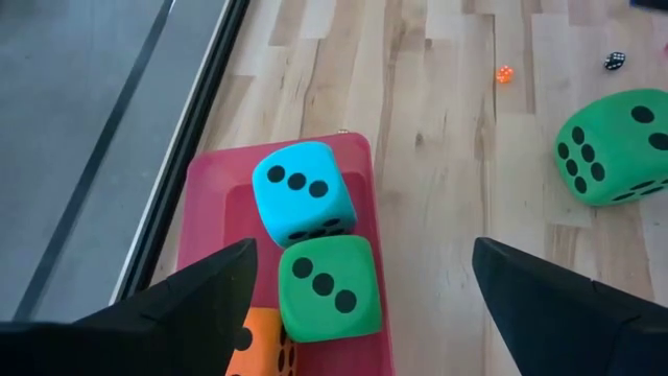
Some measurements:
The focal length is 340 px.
The segment joining the green die @ (328, 282) and the orange die @ (504, 73) has a length of 0.318 m.
The real width of the green die @ (328, 282) is roughly 0.078 m.
In the depth comparison of the green die @ (328, 282) and the orange die @ (504, 73), the closer one is the green die.
